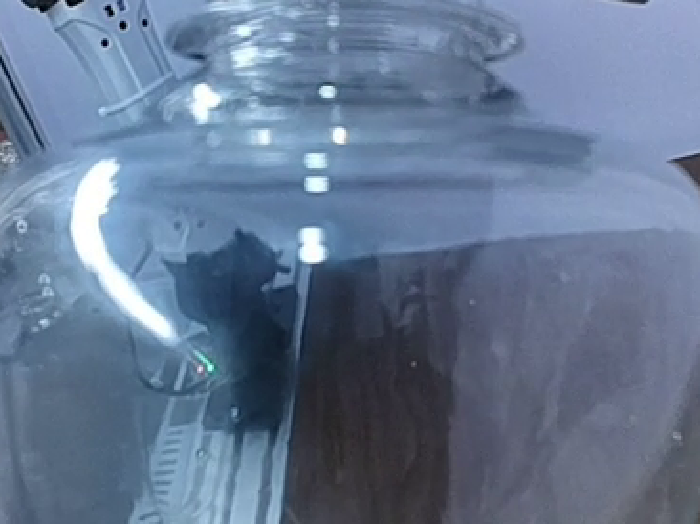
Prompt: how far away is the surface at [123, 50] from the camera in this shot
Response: 41.3 centimetres.

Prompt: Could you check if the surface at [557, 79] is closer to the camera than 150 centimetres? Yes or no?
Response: Yes.

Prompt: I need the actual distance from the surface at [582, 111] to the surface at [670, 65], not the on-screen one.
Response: 11.7 centimetres.

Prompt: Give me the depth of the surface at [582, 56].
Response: 63.6 centimetres.

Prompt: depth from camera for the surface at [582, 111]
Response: 67.1 centimetres.

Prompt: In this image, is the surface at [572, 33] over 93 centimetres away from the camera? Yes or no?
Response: No.

